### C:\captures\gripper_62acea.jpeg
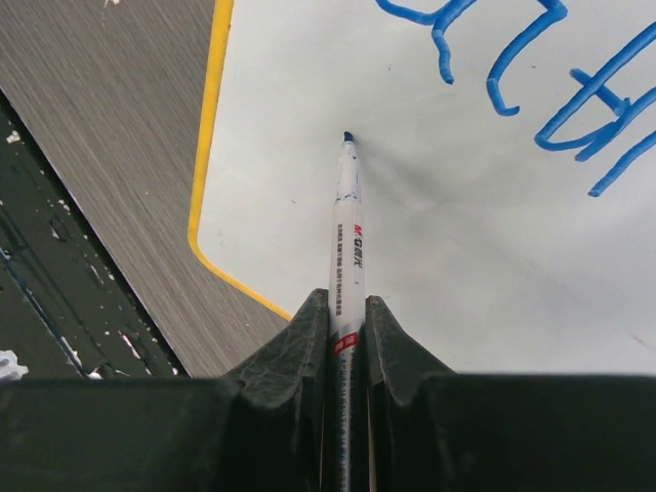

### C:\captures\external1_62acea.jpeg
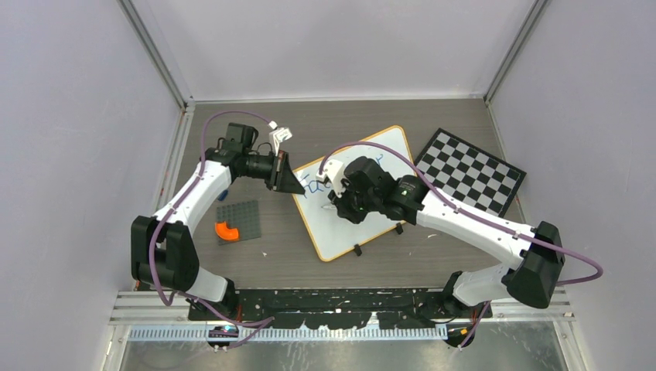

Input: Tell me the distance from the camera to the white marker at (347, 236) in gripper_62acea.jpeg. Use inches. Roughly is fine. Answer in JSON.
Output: {"answer_in": 5}
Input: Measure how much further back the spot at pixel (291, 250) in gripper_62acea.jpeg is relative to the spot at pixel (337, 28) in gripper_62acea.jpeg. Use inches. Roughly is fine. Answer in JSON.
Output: {"answer_in": 4}
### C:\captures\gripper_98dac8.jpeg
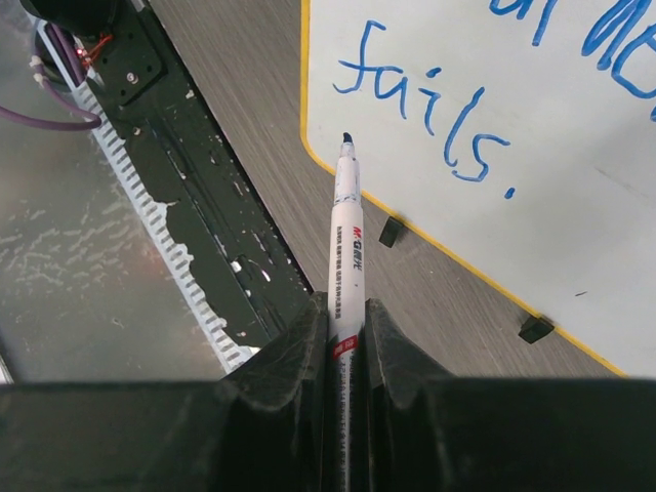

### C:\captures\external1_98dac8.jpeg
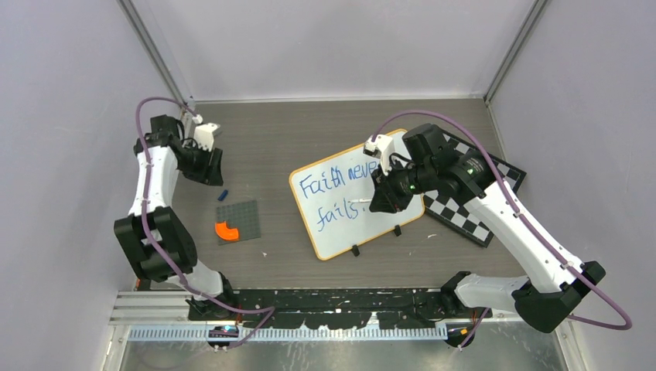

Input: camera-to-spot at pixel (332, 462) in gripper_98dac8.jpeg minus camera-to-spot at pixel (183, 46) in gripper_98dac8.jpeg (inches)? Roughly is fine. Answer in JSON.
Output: {"answer_in": -14}
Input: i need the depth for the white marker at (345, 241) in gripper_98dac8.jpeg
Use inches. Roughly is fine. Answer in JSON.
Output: {"answer_in": 5}
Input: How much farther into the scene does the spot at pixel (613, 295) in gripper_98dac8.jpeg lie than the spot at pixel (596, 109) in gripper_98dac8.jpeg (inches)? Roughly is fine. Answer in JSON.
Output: {"answer_in": 3}
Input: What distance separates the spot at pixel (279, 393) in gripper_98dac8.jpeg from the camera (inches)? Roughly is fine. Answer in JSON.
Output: {"answer_in": 3}
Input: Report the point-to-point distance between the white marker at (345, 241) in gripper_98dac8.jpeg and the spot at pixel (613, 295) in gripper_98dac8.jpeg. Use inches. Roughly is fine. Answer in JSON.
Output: {"answer_in": 9}
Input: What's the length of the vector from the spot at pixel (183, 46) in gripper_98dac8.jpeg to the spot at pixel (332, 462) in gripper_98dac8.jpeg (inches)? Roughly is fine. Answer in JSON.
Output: {"answer_in": 18}
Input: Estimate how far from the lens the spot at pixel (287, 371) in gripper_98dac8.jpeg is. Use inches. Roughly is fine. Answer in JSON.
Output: {"answer_in": 3}
